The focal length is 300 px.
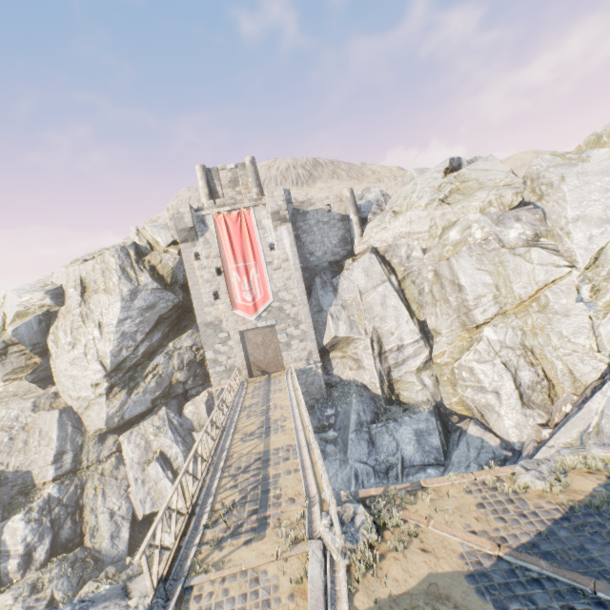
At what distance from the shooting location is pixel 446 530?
699cm

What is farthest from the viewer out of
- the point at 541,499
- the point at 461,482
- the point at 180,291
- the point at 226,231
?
the point at 180,291

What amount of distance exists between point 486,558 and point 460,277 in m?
17.4

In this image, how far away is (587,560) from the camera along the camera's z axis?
5742 mm

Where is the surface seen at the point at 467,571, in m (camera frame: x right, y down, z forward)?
(3.21, 5.26, 6.02)

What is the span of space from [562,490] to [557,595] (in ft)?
9.38

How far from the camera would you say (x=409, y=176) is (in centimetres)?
3544

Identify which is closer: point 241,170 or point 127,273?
point 127,273

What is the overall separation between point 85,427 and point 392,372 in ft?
80.3

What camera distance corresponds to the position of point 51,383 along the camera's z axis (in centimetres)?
2673

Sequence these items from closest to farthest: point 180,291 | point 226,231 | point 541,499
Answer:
1. point 541,499
2. point 226,231
3. point 180,291

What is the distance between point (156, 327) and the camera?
25094 millimetres

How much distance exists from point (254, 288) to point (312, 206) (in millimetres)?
9763

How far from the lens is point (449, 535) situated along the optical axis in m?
6.86

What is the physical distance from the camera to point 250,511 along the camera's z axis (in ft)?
29.3

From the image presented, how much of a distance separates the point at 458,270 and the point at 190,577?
68.7ft

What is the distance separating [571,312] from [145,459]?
1135 inches

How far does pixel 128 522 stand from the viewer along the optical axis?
2081 cm

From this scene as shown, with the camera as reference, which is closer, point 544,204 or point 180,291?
point 544,204

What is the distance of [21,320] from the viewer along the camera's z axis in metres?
26.2

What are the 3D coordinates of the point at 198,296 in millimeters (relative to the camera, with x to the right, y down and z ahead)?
(-8509, -649, 24422)

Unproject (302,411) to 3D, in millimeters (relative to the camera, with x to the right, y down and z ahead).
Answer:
(-122, 5447, 15633)
